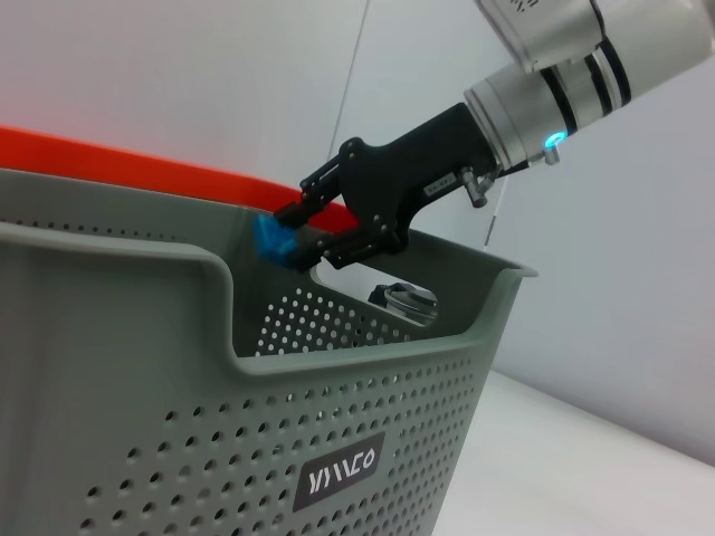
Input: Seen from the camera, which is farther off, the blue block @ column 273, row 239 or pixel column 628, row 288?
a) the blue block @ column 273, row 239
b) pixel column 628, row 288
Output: b
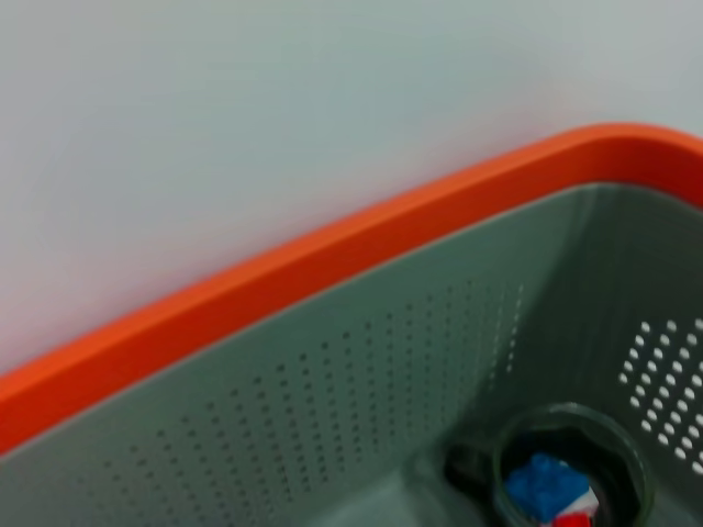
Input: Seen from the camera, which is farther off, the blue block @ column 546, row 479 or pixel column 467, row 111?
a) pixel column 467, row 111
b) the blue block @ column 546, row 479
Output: b
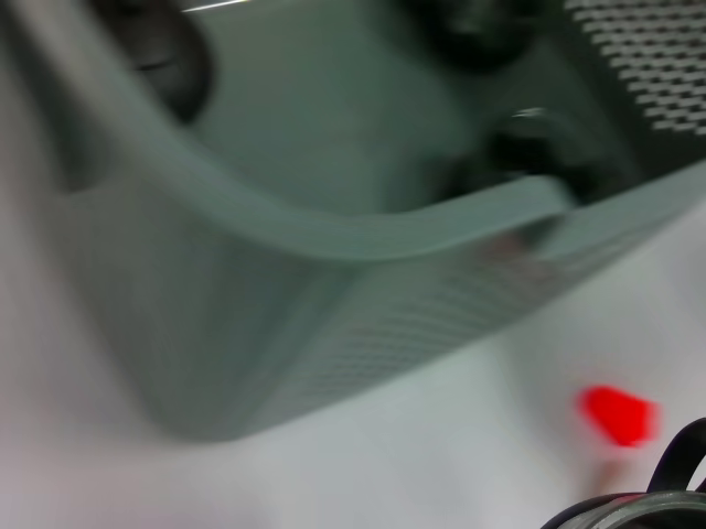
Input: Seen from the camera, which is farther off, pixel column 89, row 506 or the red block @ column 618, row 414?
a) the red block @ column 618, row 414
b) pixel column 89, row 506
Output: a
